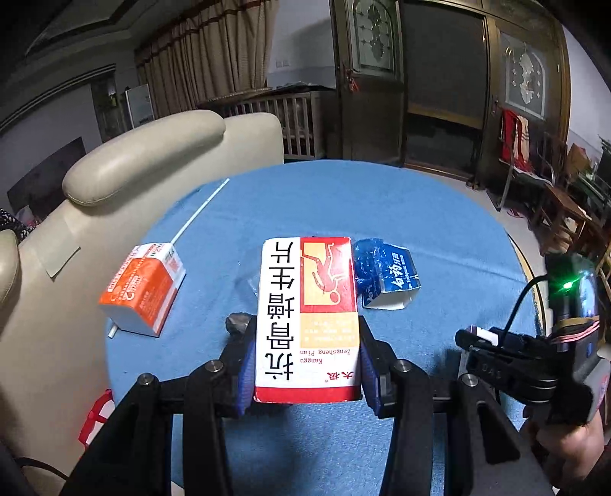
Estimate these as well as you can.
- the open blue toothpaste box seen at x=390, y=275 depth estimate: 26.8 cm.
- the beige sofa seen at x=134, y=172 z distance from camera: 43.4 cm.
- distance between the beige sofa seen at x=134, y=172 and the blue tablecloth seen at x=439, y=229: 70.5 cm.
